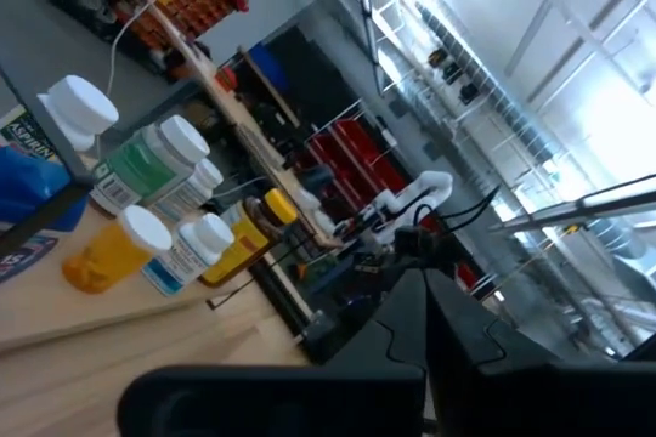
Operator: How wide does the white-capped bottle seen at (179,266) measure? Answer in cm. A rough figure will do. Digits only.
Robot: 4
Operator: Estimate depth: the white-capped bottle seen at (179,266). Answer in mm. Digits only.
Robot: 385
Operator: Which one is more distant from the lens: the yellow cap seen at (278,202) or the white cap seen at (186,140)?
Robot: yellow cap
